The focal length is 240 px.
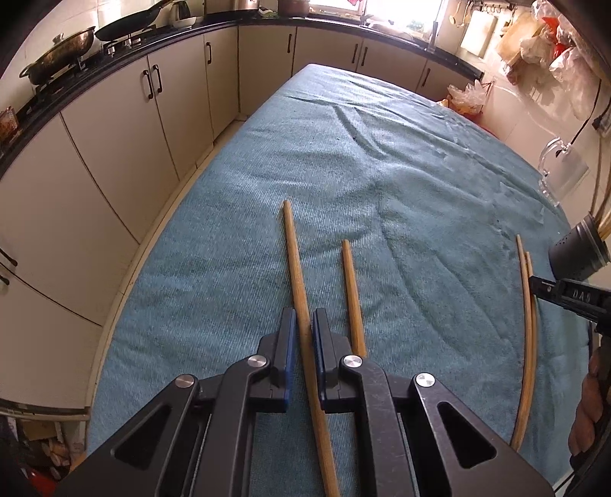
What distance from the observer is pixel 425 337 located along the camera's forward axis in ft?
0.429

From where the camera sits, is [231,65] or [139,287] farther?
[231,65]

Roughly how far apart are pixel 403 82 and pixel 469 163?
116.9 centimetres

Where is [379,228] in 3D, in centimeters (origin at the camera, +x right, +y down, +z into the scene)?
(5.7, -2.0, 16.8)

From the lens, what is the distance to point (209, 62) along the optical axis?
2.675 ft

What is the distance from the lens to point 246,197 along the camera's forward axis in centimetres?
16.5

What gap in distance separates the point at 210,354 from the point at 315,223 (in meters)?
0.107

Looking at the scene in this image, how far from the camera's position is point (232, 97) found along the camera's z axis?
1.231 m

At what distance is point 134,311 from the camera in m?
0.113

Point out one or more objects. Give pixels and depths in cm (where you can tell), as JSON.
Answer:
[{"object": "wooden chopstick", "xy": [296, 264], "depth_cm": 14.1}, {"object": "blue towel", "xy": [382, 161], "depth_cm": 21.3}, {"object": "glass mug", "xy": [561, 172]}]

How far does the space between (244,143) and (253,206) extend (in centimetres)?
8.2

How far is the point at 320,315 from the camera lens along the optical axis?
110mm

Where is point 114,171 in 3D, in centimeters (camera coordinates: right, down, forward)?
(-65.4, -28.9, 57.6)

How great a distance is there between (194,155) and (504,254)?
4.345 ft

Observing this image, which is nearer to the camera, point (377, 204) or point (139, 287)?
point (139, 287)

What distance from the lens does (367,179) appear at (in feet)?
0.637

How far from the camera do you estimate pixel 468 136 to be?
1.035ft

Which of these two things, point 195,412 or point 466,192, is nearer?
point 195,412
